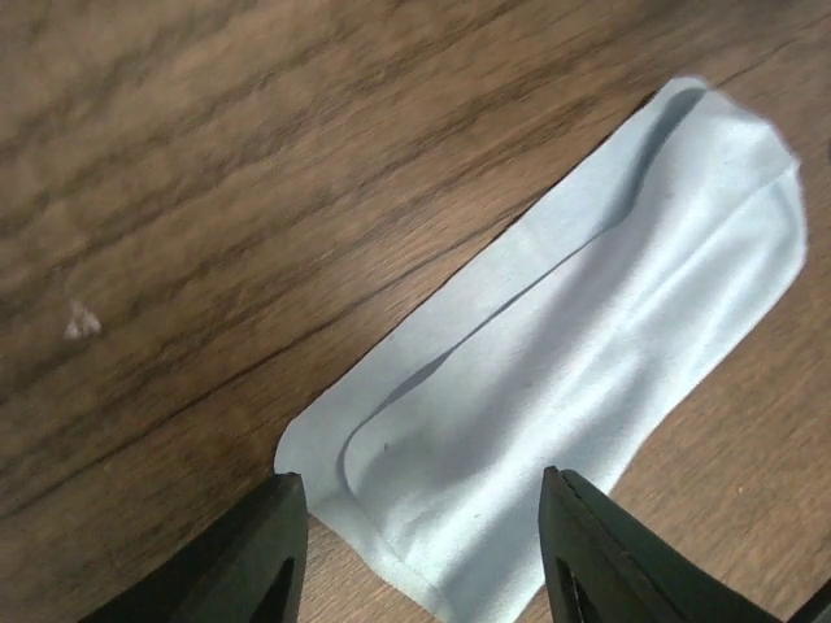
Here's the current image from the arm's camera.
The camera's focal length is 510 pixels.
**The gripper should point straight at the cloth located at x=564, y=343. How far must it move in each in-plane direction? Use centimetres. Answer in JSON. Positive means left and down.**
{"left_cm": -3.3, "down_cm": -1.5}

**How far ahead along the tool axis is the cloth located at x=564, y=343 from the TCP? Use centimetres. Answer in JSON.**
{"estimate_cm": 3.5}

